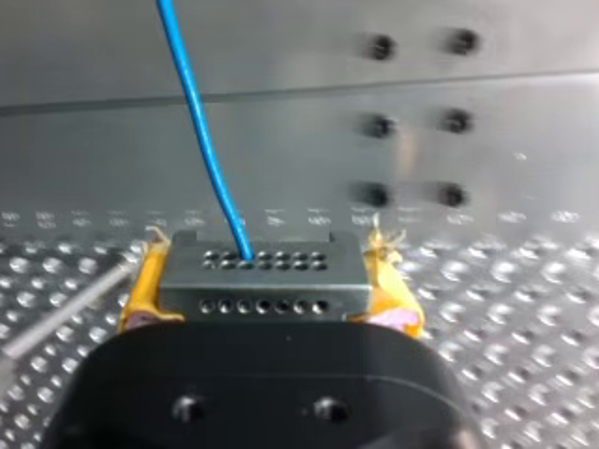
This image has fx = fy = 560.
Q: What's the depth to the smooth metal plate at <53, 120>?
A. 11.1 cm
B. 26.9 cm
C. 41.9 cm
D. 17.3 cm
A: B
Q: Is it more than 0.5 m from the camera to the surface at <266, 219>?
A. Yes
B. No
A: B
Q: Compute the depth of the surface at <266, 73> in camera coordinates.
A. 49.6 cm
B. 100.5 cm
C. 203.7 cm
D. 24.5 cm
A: D
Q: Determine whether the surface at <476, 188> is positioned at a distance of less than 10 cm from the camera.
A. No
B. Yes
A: A
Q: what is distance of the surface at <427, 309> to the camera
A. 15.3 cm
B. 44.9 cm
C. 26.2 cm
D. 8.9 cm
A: C
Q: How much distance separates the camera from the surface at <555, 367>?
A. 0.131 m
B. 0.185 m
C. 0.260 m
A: C
